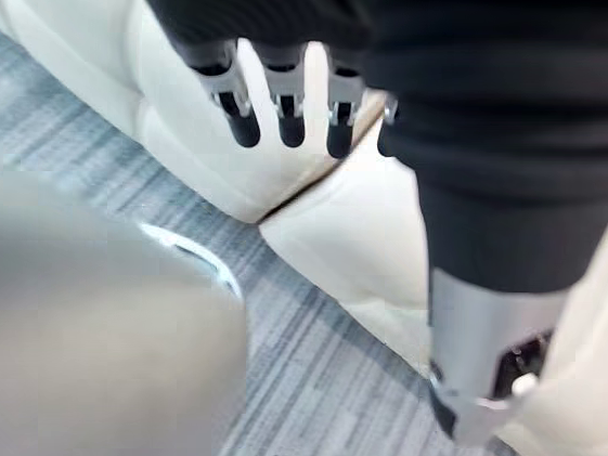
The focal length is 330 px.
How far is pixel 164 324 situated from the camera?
12.5cm

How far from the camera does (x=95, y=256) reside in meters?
0.14

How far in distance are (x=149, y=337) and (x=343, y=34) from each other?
14.2 cm

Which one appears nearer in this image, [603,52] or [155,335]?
[603,52]

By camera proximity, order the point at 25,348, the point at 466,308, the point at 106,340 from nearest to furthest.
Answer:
the point at 466,308 < the point at 25,348 < the point at 106,340

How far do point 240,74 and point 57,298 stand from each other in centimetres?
10.6

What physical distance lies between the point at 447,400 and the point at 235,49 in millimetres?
121

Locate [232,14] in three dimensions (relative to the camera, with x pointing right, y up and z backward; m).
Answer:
(-0.014, 0.042, -0.066)

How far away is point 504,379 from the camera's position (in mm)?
72

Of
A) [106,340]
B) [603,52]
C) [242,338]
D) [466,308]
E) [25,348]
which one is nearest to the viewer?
[603,52]

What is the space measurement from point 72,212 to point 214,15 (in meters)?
0.12

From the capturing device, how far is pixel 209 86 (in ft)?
0.42

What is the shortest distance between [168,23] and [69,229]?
105 mm

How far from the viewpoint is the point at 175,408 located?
15.0 cm

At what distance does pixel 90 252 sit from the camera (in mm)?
142

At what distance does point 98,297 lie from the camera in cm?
13.5

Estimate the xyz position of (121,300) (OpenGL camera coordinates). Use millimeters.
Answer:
(-76, -31, -142)

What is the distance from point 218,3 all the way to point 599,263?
45.5 cm

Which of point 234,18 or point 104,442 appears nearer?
point 234,18

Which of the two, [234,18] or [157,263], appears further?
[157,263]

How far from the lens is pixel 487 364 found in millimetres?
71

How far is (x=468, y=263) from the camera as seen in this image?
0.180ft

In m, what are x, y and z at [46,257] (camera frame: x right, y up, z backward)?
(-0.095, -0.011, -0.127)
